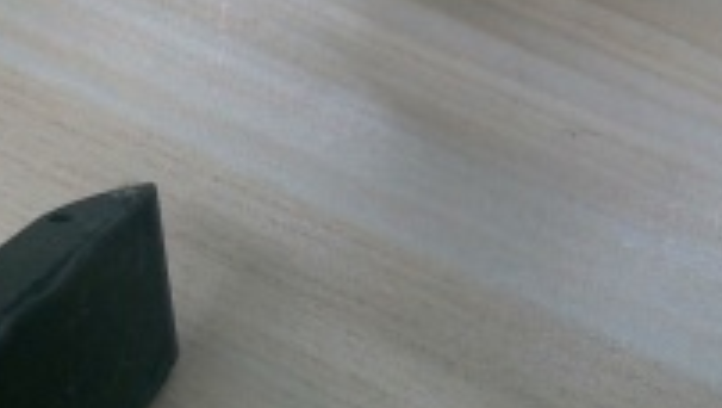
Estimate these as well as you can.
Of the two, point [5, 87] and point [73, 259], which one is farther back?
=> Point [5, 87]
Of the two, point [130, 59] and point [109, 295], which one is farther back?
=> Point [130, 59]
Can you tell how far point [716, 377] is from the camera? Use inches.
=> 3.6 inches
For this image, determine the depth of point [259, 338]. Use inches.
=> 4.0 inches
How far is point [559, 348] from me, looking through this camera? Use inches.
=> 3.8 inches
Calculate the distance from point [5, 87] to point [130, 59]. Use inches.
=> 0.7 inches
